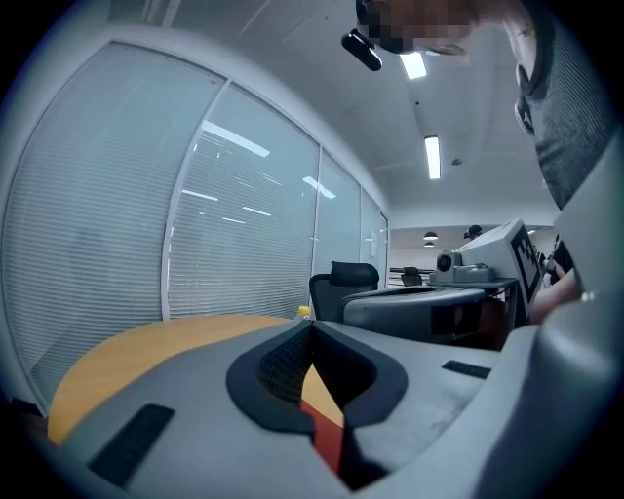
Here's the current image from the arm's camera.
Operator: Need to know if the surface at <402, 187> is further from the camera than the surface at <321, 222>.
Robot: yes
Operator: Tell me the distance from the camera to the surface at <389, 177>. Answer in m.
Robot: Roughly 3.36 metres from the viewpoint.
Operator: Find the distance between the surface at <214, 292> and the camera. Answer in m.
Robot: Maybe 0.73 metres.
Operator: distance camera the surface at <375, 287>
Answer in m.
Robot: Estimated at 0.93 metres.
